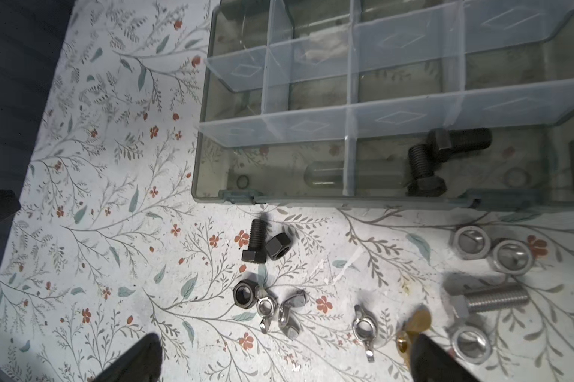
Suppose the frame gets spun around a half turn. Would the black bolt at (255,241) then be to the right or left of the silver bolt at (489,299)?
right

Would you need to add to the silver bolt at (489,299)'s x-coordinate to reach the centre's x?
no

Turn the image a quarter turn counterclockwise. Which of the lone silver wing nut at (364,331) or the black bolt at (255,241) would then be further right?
the lone silver wing nut

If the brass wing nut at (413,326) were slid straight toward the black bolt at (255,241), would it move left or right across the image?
left

